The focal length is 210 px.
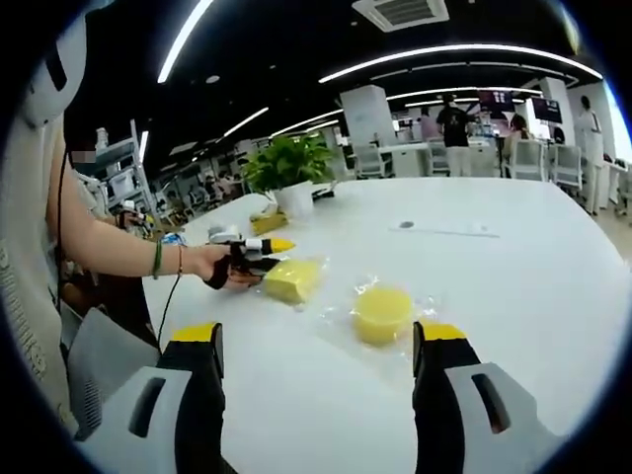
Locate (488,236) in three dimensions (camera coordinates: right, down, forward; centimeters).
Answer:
(38.6, 0.6, 35.5)

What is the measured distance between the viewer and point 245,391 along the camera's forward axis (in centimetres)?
20.1

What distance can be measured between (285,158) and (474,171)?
8.877 feet

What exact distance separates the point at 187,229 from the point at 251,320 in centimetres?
124.0

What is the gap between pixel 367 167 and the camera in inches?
133.61

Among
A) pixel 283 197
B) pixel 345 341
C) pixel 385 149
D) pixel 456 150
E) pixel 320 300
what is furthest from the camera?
pixel 385 149

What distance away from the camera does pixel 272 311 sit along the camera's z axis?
34.8 cm

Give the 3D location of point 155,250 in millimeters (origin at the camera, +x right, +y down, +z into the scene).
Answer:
(-302, 31, 302)

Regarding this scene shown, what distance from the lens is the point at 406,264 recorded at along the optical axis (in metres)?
0.375

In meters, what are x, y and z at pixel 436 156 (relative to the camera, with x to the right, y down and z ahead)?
(1.712, -1.108, 2.493)

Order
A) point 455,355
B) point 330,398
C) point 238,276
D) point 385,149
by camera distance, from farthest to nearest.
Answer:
point 385,149, point 238,276, point 330,398, point 455,355

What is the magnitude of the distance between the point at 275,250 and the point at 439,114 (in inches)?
115.03

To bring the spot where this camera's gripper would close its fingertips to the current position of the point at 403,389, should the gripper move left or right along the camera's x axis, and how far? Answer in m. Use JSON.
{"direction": "right", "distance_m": 0.082}

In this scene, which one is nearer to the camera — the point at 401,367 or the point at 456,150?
the point at 401,367

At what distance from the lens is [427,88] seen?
422.7 cm

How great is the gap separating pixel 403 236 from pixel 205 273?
446mm

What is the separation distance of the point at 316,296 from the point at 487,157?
10.241ft

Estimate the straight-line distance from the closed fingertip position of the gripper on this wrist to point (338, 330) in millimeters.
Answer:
171

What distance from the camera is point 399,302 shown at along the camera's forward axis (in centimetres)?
24.5

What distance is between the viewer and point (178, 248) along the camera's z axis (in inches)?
13.64

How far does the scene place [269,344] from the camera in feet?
0.907

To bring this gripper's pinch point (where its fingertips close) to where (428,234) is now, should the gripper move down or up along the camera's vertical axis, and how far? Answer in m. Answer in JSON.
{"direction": "up", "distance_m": 0.053}

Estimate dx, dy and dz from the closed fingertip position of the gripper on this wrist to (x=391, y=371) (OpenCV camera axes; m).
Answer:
(0.074, 0.105, 0.064)

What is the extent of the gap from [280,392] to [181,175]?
600.7cm

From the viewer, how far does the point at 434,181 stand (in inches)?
33.49

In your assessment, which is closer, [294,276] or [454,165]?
[294,276]

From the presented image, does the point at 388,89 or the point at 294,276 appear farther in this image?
the point at 388,89
